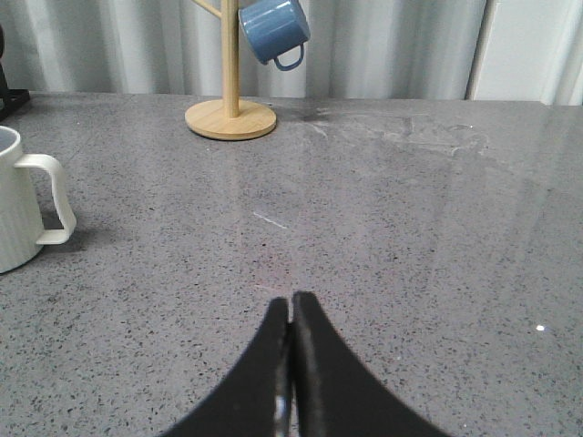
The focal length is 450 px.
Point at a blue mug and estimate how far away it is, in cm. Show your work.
Location: (274, 25)
Edge pixels: (250, 46), (306, 20)
Apparent span = √((306 − 250)² + (46 − 20)²) = 62 px
Actual span ≈ 7.4 cm
Depth = focal length × actual span ÷ apparent span = 450 × 7.4 ÷ 62 = 53.7 cm
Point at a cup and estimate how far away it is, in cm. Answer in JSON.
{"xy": [25, 236], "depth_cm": 35.1}
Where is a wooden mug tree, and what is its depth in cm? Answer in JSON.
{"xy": [230, 117], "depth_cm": 61.7}
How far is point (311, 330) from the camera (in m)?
0.09
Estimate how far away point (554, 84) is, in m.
0.73
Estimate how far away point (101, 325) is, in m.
0.31
